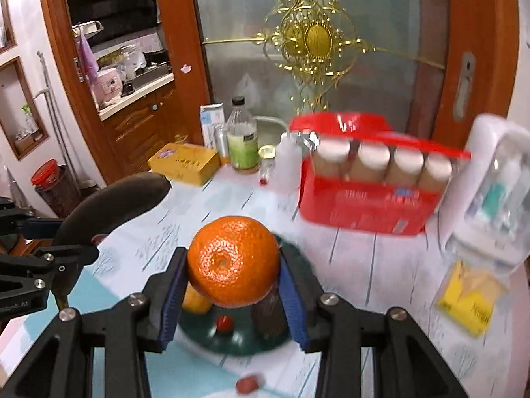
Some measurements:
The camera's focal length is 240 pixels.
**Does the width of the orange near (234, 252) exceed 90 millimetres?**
No.

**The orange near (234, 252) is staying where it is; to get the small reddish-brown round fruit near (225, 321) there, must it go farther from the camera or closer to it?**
closer

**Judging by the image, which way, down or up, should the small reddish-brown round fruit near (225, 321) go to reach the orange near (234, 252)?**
up

